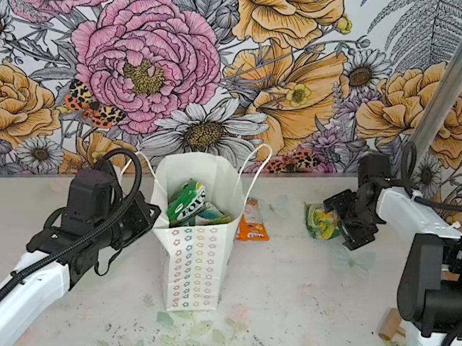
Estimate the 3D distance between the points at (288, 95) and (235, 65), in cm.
15.8
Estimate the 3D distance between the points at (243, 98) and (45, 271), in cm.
72.2
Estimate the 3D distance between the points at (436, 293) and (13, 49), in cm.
93.8
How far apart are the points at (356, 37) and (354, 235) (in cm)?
43.3
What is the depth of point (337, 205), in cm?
97.3
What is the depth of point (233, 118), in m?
1.130
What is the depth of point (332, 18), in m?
0.941
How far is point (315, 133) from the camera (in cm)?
116.7
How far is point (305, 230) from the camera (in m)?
1.117
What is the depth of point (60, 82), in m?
1.052
